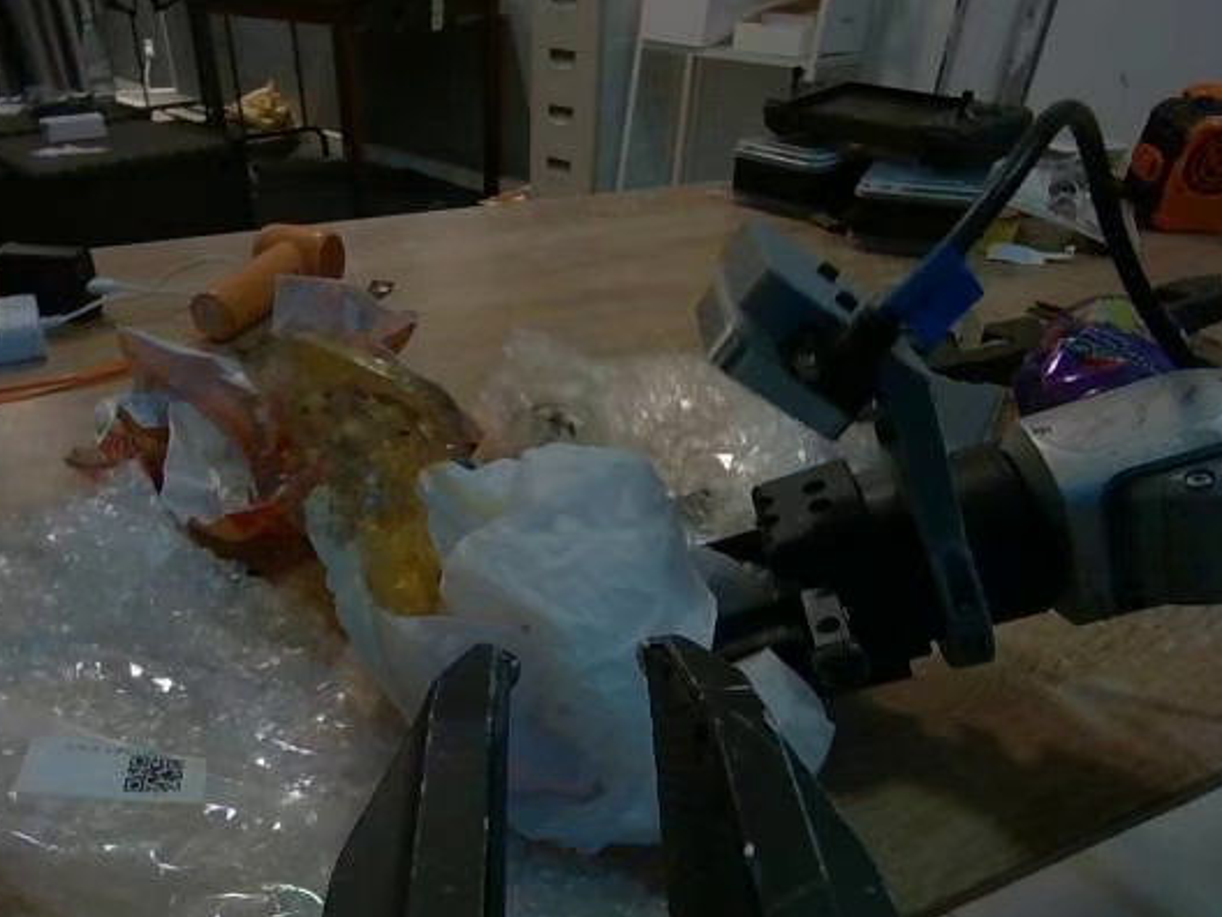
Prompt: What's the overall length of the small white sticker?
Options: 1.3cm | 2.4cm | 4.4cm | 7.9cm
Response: 4.4cm

